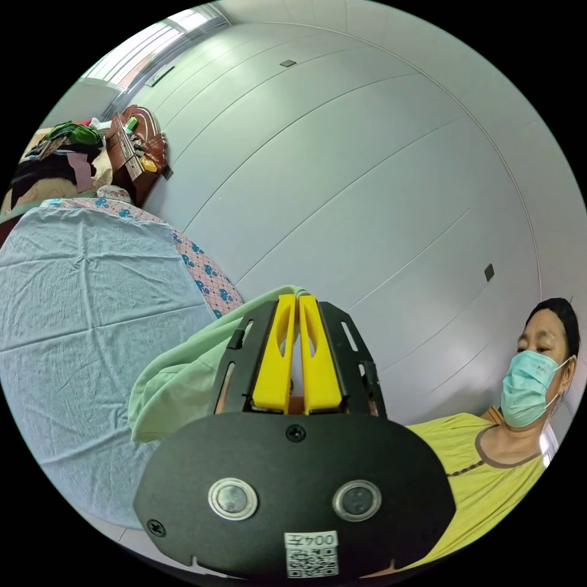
Query: How far back from the lens is point (200,298)?
Result: 105.3 centimeters
Query: Depth reading at point (177,164)?
Result: 136.0 centimeters
Query: is point (175,310) further away than 40 centimeters from cam
Result: Yes
